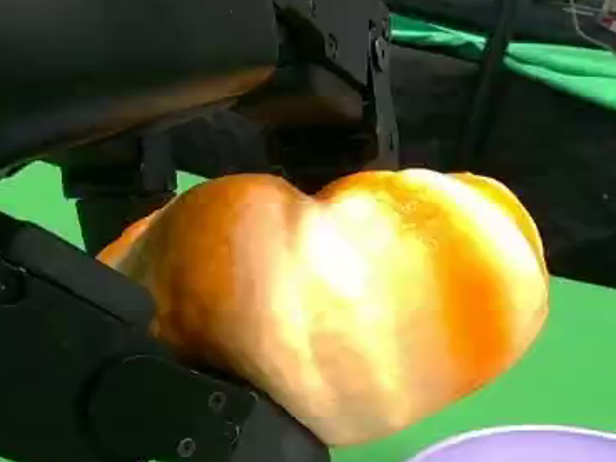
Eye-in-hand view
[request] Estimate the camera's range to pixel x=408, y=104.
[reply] It's 76 centimeters away.
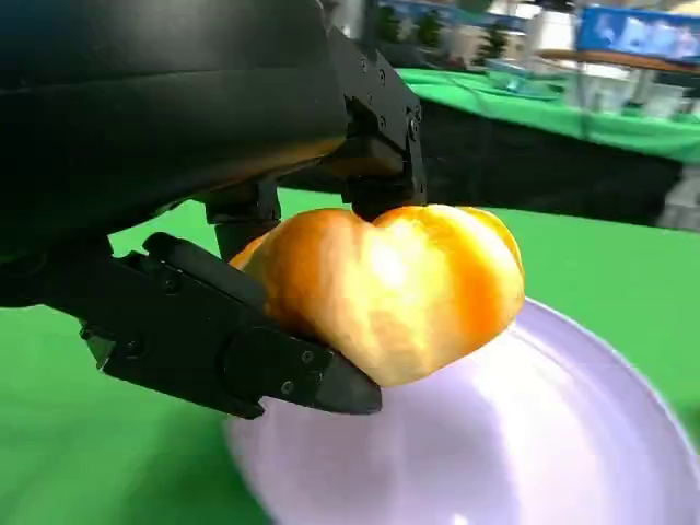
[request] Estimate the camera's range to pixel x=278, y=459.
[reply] It's 17 centimeters away.
